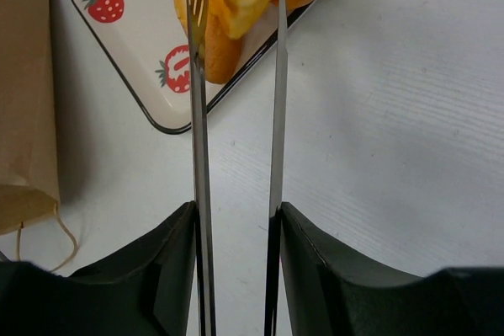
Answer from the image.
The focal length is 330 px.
Give the along-axis distance from the fingertip plane to the bag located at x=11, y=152. Use cm.
Looks like 13.2 cm.

is the bag left of the jaws
yes

Report the distance the tray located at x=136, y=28 lies ahead of the fingertips along the gripper's heading. Use cm.
Approx. 25.1 cm.

Is the tray found on the right side of the jaws from the camera's view?
no

